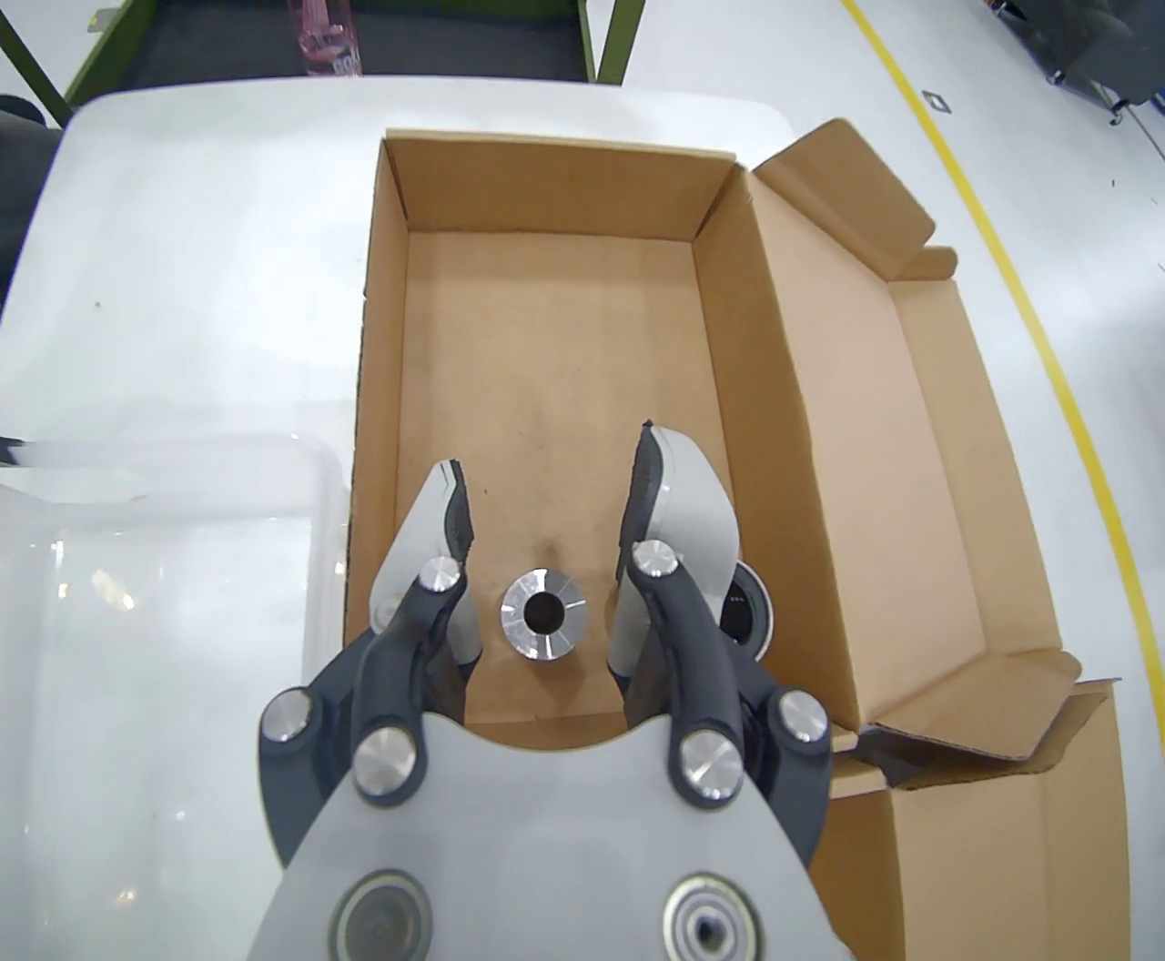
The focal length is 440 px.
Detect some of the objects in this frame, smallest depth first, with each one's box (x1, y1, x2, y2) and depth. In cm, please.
silver metal cylinder: [501, 568, 587, 662]; 19.4 cm
open cardboard box: [346, 121, 1079, 758]; 28.6 cm
pink plastic bottle: [288, 0, 362, 76]; 52.4 cm

